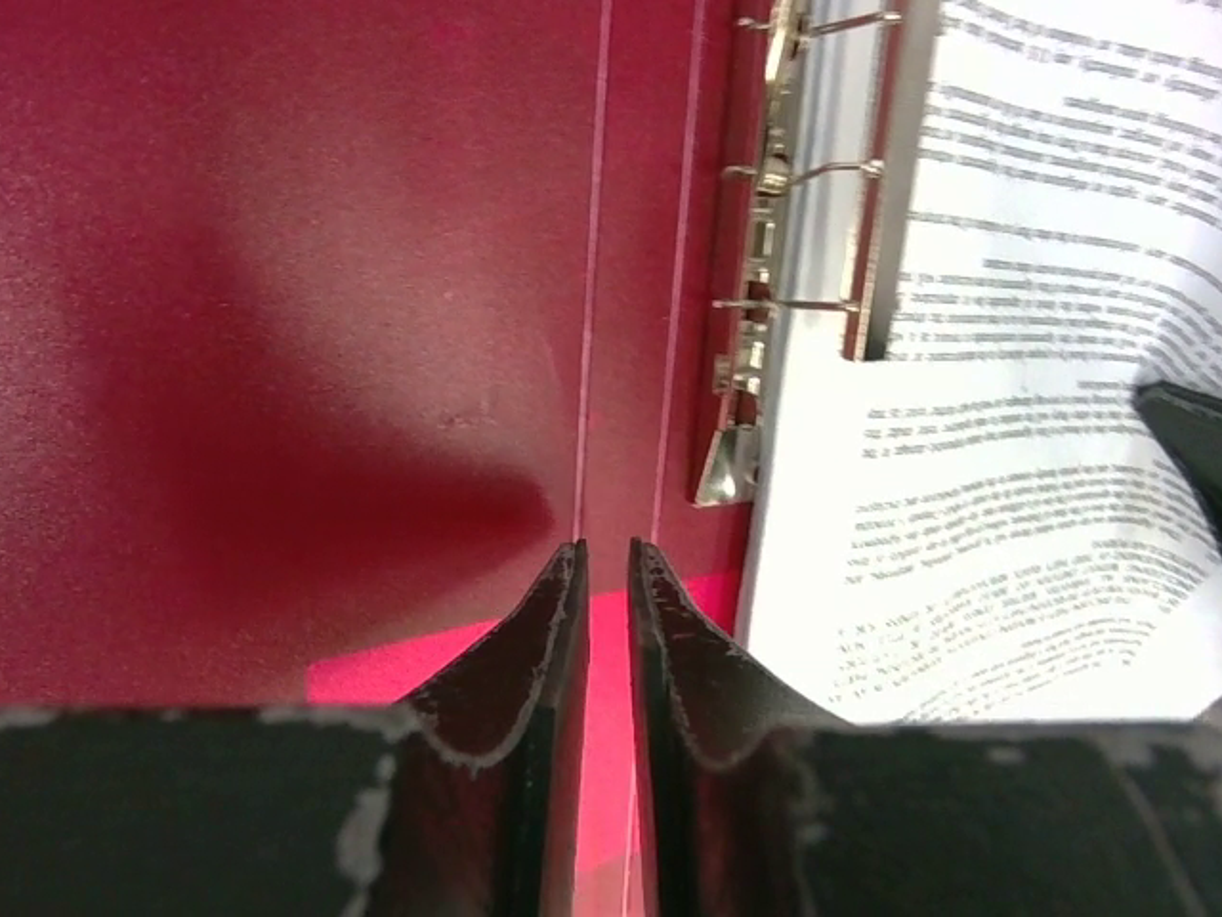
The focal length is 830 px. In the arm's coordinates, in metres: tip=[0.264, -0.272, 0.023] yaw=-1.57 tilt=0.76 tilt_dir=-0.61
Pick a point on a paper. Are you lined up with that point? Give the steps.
Paper: pixel (1163, 218)
Going straight down, the gripper lands at: (567, 534)
Error right in the picture: about 0.175 m
Error up in the picture: about 0.061 m
Picture right, in the arm's axes = (cos(yaw), sin(yaw)) = (cos(-1.57), sin(-1.57)) = (0.001, -1.000)
Picture up, in the arm's axes = (-sin(yaw), cos(yaw)) = (1.000, 0.001)
Move = error right * picture right + error up * picture up = 0.175 * (0.001, -1.000) + 0.061 * (1.000, 0.001) = (0.061, -0.175) m
New position = tip + move = (0.264, -0.272) + (0.061, -0.175) = (0.325, -0.447) m
Length of the move = sqrt(0.061^2 + (-0.175)^2) = 0.185 m
Lined up (within 0.02 m)? 0.185 >= 0.02, so no
